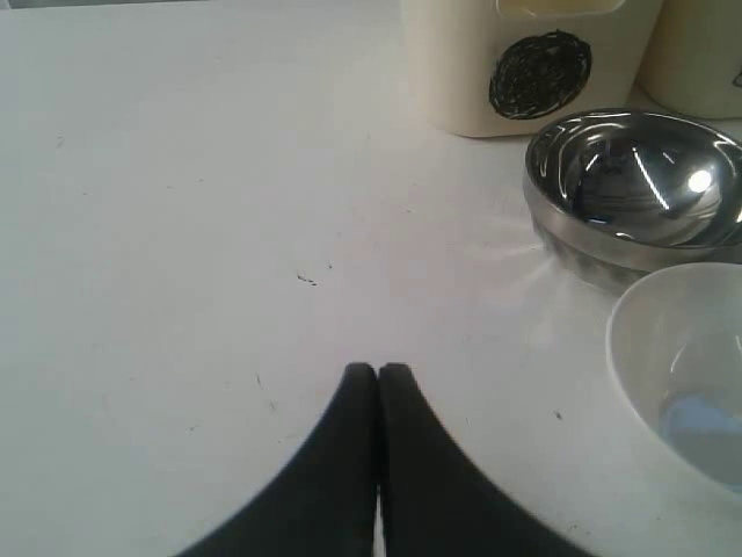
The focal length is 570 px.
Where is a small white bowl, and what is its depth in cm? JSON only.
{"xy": [684, 384], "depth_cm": 26.1}
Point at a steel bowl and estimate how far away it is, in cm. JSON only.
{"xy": [632, 187], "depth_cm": 32.1}
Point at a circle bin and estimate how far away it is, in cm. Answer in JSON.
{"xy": [522, 70], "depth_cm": 37.6}
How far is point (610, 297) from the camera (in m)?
0.303
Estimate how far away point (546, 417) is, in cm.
24.9
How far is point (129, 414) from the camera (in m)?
0.255
